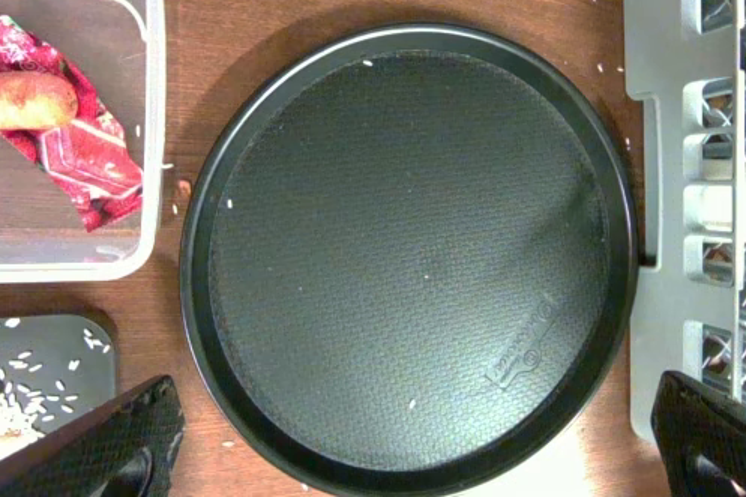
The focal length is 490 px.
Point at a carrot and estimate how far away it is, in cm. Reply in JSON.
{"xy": [24, 99], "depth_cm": 26.5}
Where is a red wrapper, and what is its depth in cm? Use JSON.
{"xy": [78, 152], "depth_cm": 29.3}
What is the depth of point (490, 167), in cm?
39.2
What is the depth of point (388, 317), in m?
0.373
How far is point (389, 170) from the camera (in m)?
0.365
